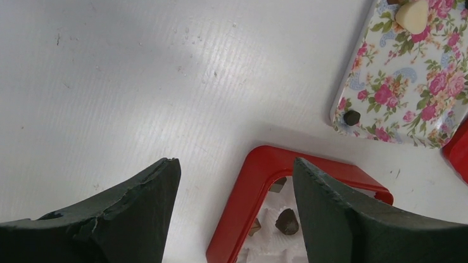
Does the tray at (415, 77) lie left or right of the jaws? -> right
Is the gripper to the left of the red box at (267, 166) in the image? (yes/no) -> yes
